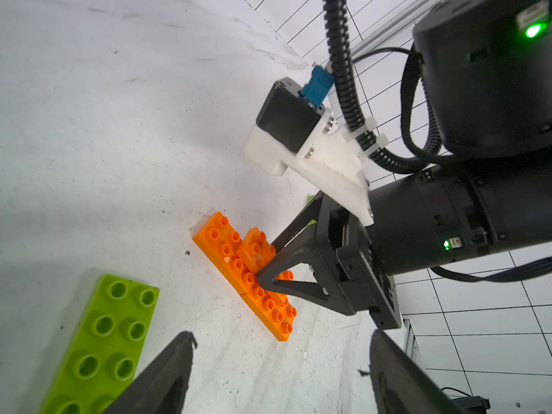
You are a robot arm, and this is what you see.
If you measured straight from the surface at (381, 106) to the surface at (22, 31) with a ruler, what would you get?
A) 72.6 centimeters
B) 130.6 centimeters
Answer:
A) 72.6 centimeters
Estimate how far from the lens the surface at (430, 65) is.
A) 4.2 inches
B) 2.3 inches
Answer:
A) 4.2 inches
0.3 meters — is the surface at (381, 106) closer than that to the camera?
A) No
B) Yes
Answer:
A) No
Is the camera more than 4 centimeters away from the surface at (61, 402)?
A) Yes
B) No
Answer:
A) Yes
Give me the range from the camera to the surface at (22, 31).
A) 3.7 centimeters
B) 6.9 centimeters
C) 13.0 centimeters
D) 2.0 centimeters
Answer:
C) 13.0 centimeters
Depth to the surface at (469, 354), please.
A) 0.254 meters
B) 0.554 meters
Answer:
B) 0.554 meters
